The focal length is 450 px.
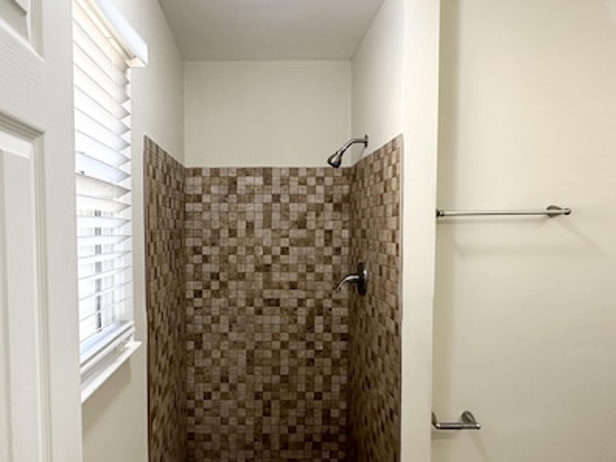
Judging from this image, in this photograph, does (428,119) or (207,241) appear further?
(207,241)

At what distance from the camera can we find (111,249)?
126 centimetres

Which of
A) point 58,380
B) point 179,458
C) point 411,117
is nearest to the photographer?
point 58,380

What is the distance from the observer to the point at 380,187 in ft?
6.42

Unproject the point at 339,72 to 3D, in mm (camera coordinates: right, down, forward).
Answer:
(162, -892, 2616)

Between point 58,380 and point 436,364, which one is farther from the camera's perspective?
point 436,364

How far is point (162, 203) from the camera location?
1.86 meters

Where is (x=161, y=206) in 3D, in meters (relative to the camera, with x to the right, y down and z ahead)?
(-0.62, -0.10, 1.82)

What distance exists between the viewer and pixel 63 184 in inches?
23.7

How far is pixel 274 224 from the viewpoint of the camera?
2.56m

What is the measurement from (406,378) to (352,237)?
99 centimetres

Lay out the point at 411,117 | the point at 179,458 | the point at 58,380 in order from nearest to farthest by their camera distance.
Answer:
the point at 58,380, the point at 411,117, the point at 179,458

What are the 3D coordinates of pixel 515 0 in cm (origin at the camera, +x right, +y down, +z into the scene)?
(75, -84, 179)

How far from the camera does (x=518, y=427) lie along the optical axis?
1.82 metres

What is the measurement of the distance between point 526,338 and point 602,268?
1.26ft

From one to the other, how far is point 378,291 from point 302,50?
4.39 ft

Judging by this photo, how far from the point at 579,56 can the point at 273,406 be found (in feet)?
7.08

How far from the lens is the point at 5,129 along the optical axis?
0.45m

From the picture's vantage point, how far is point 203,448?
2471mm

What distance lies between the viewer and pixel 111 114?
1250 mm

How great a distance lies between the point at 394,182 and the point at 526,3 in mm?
805

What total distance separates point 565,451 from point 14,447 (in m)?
1.99
